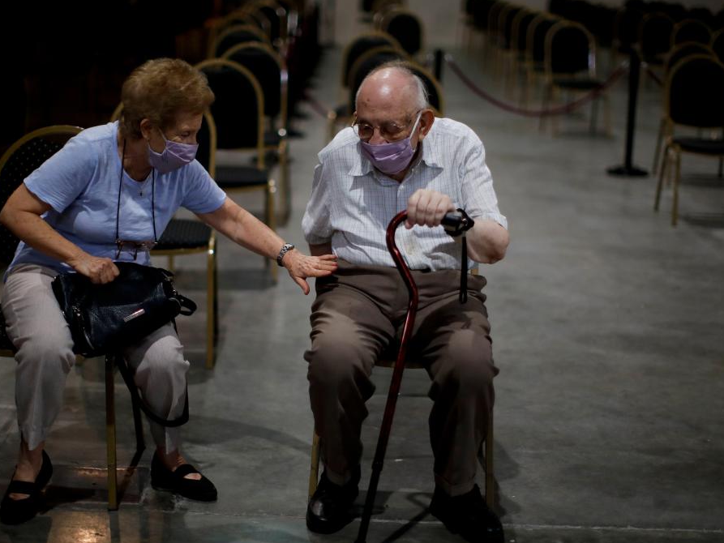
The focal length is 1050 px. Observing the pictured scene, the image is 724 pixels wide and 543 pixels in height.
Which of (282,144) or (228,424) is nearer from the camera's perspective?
(228,424)

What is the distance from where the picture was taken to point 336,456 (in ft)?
8.22

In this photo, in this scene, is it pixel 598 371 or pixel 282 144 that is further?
pixel 282 144

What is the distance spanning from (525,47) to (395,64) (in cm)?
843

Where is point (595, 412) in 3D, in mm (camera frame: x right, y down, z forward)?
(736, 446, 3293)

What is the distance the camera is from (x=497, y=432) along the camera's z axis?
3144 mm

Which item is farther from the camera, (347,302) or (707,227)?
(707,227)

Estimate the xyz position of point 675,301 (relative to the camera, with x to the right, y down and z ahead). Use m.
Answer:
(1.33, 0.13, 4.46)

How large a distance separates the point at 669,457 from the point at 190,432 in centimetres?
139

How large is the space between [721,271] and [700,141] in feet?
4.29

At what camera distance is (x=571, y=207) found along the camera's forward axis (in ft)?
20.4

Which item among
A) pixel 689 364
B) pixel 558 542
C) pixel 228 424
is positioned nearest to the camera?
pixel 558 542

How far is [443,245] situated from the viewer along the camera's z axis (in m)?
2.65

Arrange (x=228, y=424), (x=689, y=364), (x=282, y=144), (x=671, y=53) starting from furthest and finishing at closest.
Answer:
(x=671, y=53) → (x=282, y=144) → (x=689, y=364) → (x=228, y=424)

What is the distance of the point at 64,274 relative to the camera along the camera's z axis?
2.59m

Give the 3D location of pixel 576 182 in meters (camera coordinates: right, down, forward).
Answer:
(1.43, -0.59, 6.98)

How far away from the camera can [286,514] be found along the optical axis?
261 centimetres

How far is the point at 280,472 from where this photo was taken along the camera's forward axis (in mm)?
2841

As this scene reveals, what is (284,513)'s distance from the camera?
2616mm

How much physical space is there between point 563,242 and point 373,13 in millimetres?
10671

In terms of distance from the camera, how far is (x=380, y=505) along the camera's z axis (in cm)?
267

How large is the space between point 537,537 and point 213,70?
3.21 metres

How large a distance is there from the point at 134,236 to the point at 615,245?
3.30 meters
